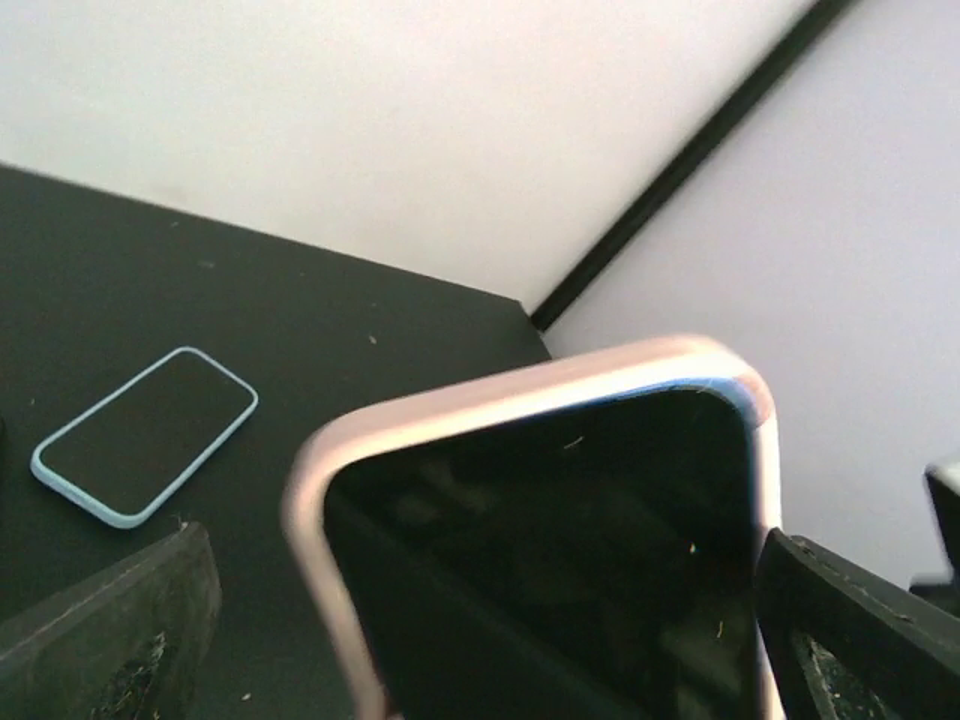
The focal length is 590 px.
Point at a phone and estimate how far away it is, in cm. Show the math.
Location: (128, 450)
Endpoints: (107, 396), (188, 476)
Apparent size = √((188 − 107)² + (476 − 396)²) = 114 px
True size ≈ 7.7 cm
Depth = focal length × true size ÷ apparent size = 590 × 7.7 ÷ 114 = 39.9 cm
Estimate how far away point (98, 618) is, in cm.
6.8
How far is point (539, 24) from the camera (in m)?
0.58
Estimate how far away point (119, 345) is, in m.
0.44
